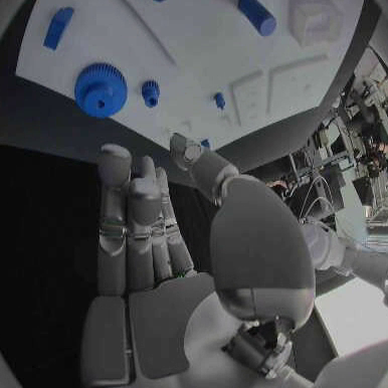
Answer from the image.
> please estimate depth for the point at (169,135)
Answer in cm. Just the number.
24.8
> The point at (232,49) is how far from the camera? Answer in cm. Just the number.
11.6
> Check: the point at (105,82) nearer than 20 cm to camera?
Yes.
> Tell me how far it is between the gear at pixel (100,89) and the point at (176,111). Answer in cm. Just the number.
11.6
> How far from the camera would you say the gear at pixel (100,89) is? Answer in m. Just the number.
0.100
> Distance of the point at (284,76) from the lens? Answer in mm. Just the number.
150
